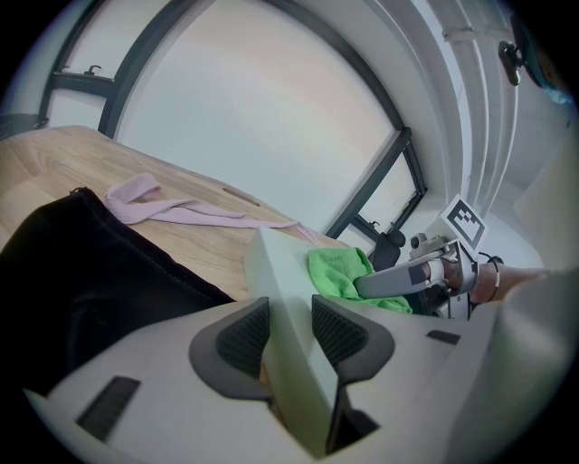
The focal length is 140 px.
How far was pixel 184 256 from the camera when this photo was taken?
0.133 m

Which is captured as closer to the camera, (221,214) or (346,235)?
(221,214)

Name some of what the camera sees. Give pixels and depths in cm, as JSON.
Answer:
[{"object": "cloth", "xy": [339, 273], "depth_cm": 14.5}]

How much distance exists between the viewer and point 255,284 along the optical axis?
14.5 cm

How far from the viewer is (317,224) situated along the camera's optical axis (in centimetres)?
107.1

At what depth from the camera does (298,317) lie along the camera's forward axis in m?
0.107

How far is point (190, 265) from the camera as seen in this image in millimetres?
129

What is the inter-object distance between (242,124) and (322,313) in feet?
2.648

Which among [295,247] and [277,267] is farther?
[295,247]

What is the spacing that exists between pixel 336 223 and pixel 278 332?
104.4cm

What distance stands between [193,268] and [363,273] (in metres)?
0.196

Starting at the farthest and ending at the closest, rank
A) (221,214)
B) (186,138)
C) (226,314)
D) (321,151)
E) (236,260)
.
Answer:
1. (321,151)
2. (186,138)
3. (221,214)
4. (236,260)
5. (226,314)

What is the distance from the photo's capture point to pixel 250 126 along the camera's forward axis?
583 millimetres

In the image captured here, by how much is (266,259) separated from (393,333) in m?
0.117

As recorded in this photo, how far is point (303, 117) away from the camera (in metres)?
0.619

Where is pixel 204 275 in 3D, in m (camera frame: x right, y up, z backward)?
(-0.093, -0.048, -0.134)

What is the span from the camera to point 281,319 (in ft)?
0.353

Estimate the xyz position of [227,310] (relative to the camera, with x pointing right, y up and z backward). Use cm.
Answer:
(-4.2, -5.4, -8.1)
